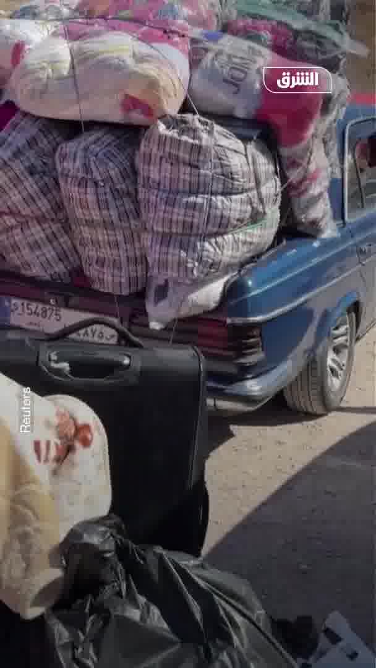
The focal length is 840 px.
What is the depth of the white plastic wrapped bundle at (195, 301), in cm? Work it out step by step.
Edge pixels: (146, 292), (232, 277)
Physical size ~ 36.5 cm
Size in pixels = sqrt((232 - 146)**2 + (292 - 277)**2) = 87 px
Distance = focal length * physical size / size in pixels = 840 * 36.5 / 87 = 352.4 cm
